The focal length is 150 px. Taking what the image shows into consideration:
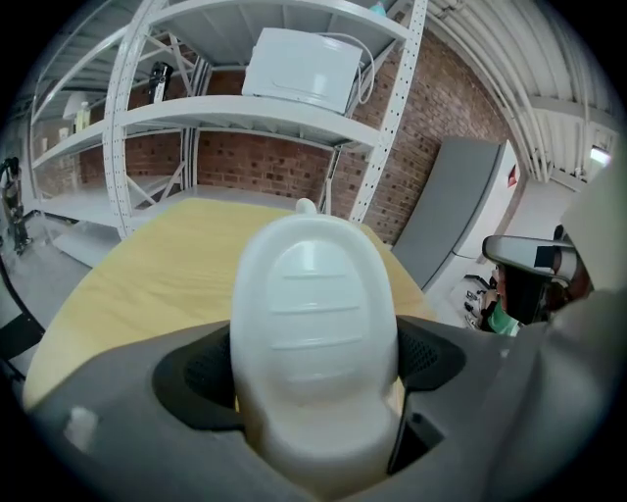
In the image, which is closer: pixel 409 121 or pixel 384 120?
pixel 384 120

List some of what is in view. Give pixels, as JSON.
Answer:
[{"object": "white box-shaped appliance", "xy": [299, 70]}, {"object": "white soap dish", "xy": [313, 333]}]

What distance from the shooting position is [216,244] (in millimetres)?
236

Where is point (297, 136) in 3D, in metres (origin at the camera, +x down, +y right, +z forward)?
(-0.662, -0.109, 0.771)

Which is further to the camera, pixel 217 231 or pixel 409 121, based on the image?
pixel 409 121

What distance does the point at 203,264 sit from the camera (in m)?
0.194

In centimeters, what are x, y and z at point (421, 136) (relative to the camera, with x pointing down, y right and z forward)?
(-88.3, 85.7, 87.2)

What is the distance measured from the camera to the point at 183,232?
23.3 centimetres

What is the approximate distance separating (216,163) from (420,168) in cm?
160.1

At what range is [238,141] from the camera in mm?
786

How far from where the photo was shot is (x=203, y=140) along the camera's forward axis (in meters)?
0.728

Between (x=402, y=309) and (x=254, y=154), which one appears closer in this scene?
(x=402, y=309)

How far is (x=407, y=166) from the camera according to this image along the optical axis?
100.6 cm

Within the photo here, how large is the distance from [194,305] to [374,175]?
515 mm

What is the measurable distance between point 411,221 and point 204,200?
1.433 meters

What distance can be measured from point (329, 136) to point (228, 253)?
0.699 meters

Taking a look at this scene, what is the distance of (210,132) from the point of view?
27.95 inches

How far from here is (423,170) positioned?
1.030 metres
